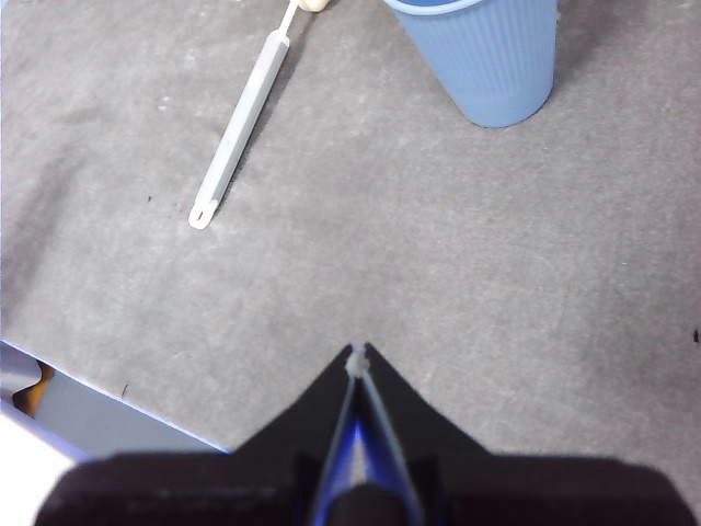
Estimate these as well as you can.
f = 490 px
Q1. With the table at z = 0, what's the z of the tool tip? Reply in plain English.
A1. The tips are 138 mm up.

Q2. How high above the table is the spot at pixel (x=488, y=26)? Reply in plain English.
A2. Its height is 98 mm.

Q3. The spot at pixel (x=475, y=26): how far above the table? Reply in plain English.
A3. Its height is 101 mm.

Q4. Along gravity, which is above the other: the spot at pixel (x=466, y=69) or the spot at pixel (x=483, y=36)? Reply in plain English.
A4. It's the spot at pixel (x=483, y=36).

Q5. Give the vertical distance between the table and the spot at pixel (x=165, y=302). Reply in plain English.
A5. Its height is 0 mm.

